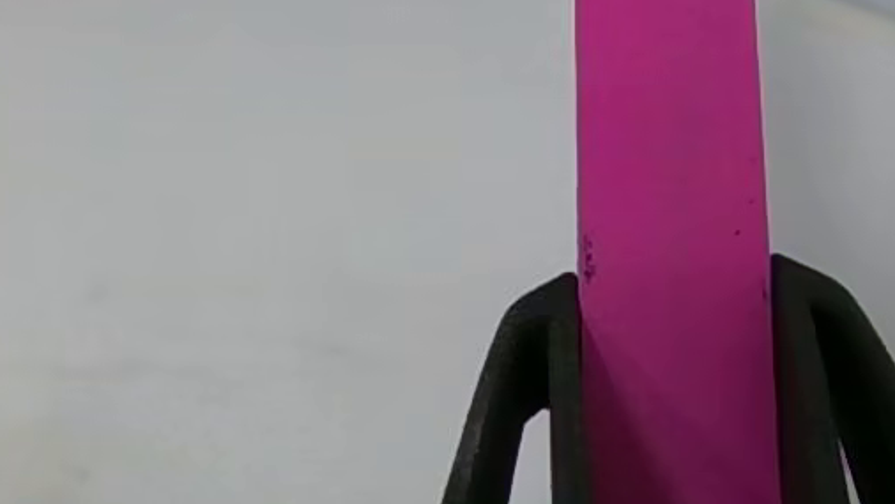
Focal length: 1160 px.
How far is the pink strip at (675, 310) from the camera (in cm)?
12.1
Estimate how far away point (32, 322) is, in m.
0.22
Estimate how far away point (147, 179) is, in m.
0.23
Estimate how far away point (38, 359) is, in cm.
21.7
